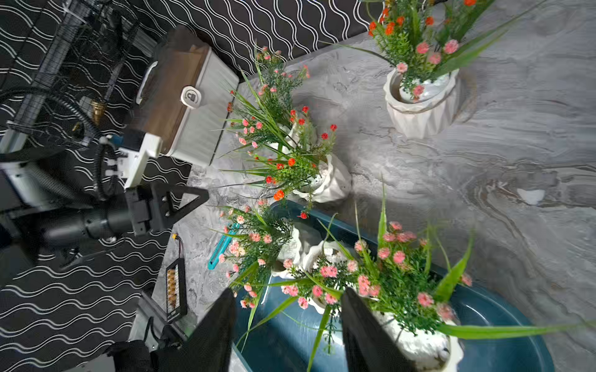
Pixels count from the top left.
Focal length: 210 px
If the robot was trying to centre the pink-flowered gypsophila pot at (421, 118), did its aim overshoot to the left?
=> Yes
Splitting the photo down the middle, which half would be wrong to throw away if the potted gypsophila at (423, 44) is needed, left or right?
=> Right
